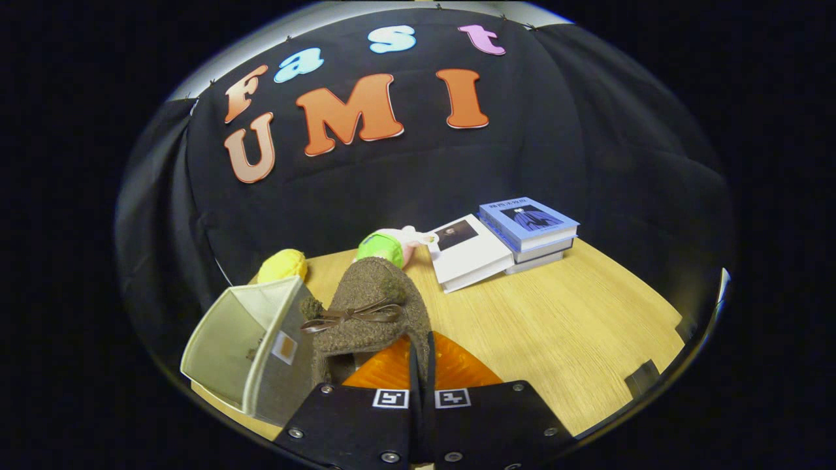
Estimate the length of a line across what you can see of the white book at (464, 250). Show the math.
True span ≈ 16.1 cm
Opposite edges: (433, 264), (497, 237)
Span in pixels = √((497 − 433)² + (264 − 237)²) = 69 px
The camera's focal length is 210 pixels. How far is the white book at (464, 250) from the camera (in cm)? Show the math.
Distance from the camera = focal length × true span / span in pixels = 210 × 16.1 / 69 = 49.0 cm
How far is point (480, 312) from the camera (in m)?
0.36
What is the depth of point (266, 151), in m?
0.56
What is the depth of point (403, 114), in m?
0.59
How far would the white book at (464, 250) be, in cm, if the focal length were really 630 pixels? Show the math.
Distance from the camera = focal length × true span / span in pixels = 630 × 16.1 / 69 = 147.0 cm
